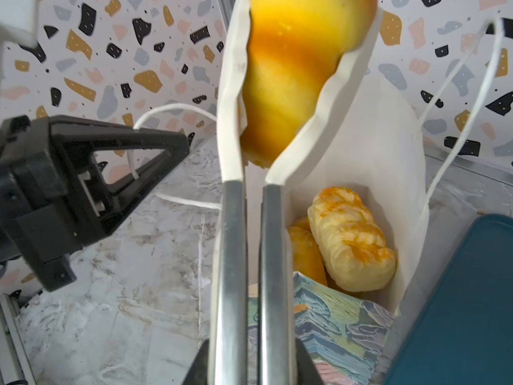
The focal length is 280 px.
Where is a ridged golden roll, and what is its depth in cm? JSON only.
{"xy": [358, 257], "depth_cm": 23.4}
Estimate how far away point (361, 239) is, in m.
0.25
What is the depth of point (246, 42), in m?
0.10
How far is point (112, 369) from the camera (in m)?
0.43
